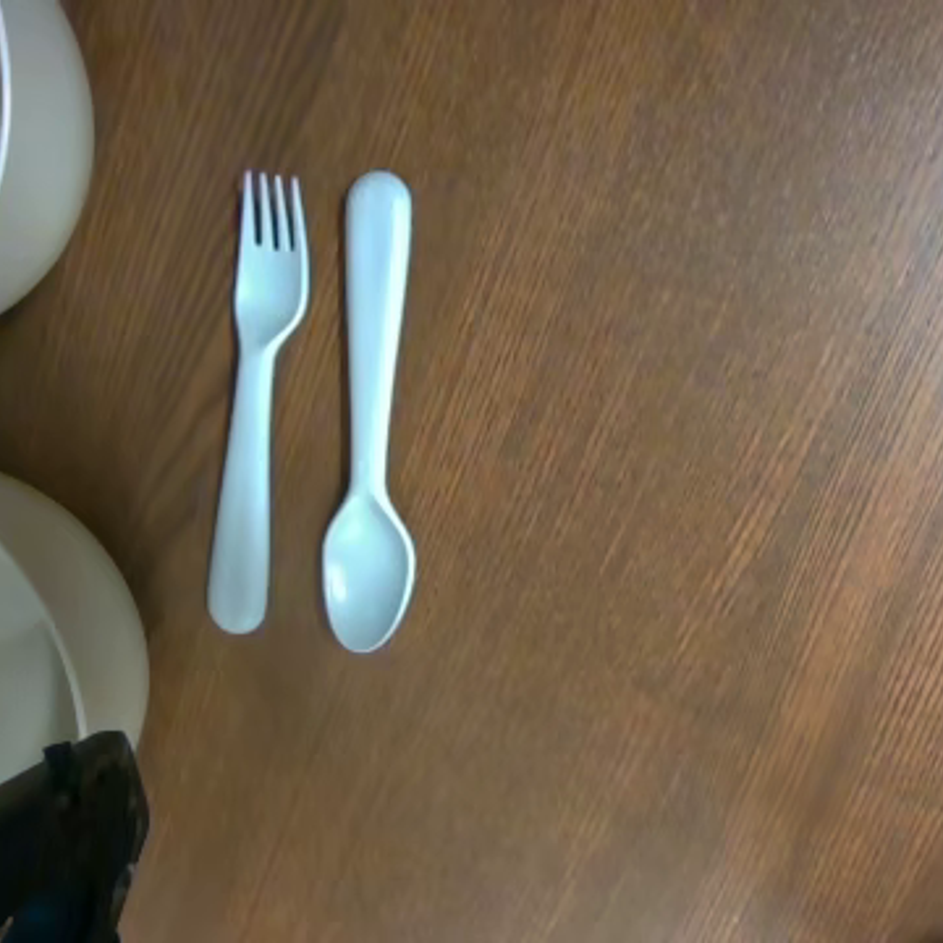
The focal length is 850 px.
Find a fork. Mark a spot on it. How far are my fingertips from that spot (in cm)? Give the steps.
Where the fingertips would meet: at (548, 780), depth ≈ 9.5 cm
Fork: at (271, 297), depth ≈ 28.9 cm
Ahead = object depth − fingertip depth = 28.9 − 9.5 = 19.4 cm
Right of the fingertips ≈ -9.5 cm
Down from the fingertips ≈ -9.3 cm
Total distance = √(ahead² + right² + down²) = √(19.4² + (-9.5)² + (-9.3)²) = 23.5 cm
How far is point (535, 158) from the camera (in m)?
0.275
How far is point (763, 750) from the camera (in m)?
0.297
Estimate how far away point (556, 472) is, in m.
0.291
